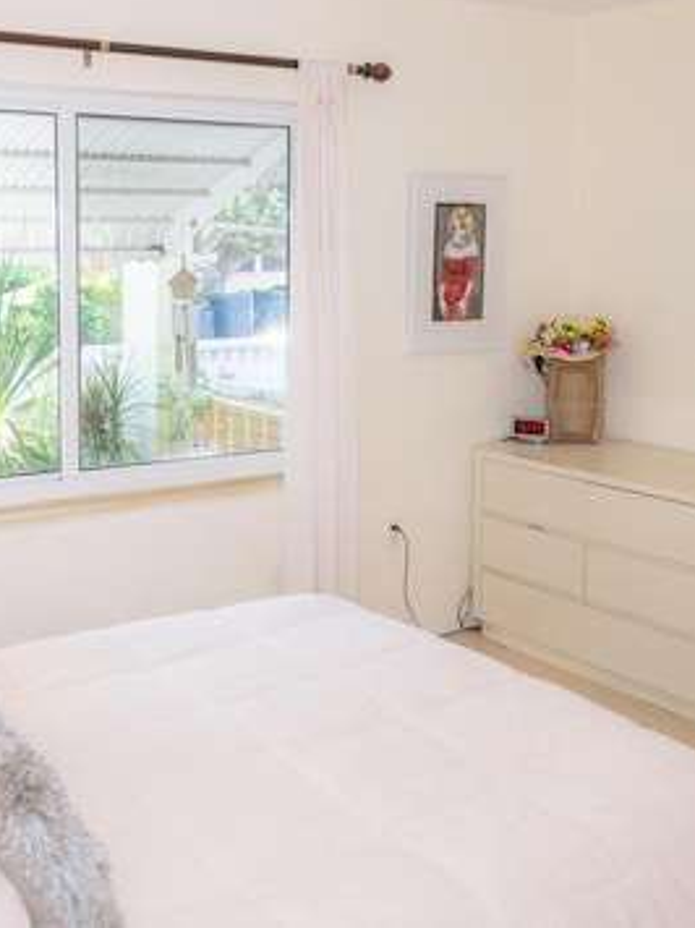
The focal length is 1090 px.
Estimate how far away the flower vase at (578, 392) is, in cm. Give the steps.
Opposite edges: (575, 358), (575, 444)
Real span ~ 34.4 cm
Span in the image = 444 - 358 = 86 px
Depth = focal length * real span / span in the image = 1090 * 34.4 / 86 = 436.0 cm
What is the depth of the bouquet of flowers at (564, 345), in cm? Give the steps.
Opposite edges: (521, 353), (612, 325)
Real span ~ 37.9 cm
Span in the image = sqrt((612 - 521)**2 + (353 - 325)**2) = 95 px
Depth = focal length * real span / span in the image = 1090 * 37.9 / 95 = 434.9 cm
